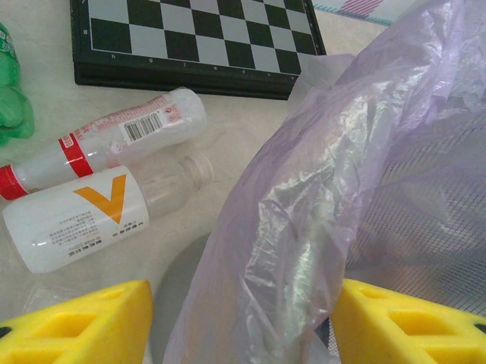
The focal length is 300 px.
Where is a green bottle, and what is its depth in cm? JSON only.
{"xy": [16, 108], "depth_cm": 25.8}
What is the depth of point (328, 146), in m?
0.09
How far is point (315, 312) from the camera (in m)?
0.08
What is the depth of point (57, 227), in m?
0.23
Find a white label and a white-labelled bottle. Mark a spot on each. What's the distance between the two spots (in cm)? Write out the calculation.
White label: pixel (59, 224), depth ≈ 23.0 cm
White-labelled bottle: pixel (124, 136), depth ≈ 28.4 cm
Gap across the image ≈ 8.2 cm
Depth gap = 28.4 − 23.0 = 5.4 cm
Total distance = √(gap across the image² + depth gap²) = √(8.2² + 5.4²) = 9.8 cm
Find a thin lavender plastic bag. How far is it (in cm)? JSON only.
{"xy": [267, 280], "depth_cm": 7.9}
